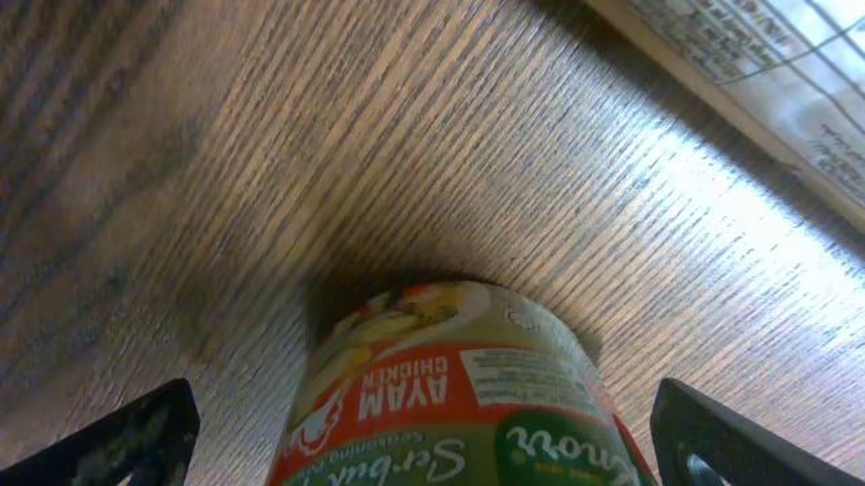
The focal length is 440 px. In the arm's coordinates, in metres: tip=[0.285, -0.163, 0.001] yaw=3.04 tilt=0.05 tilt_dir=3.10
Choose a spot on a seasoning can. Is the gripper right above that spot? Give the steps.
Seasoning can: at (460, 393)
Going straight down, the gripper lands at: (425, 366)
Error right in the image ≈ 0.003 m
Error up in the image ≈ 0.026 m, after correcting for the viewing angle (in raw pixels, the point is below the landing spot)
Image right, in the arm's axes = (cos(yaw), sin(yaw)) = (cos(3.04), sin(3.04)) = (-0.995, 0.101)
Image up, in the arm's axes = (-sin(yaw), cos(yaw)) = (-0.101, -0.995)
Move = error right × image right + error up × image up = 0.003 × (-0.995, 0.101) + 0.026 × (-0.101, -0.995) = (-0.006, -0.026) m
Goal = tip + move = (0.285, -0.163) + (-0.006, -0.026) = (0.279, -0.189) m
Length of the move = √((-0.006)² + (-0.026)²) = 0.027 m
Lined up (within 0.02 m)? 0.027 ≥ 0.02, so no
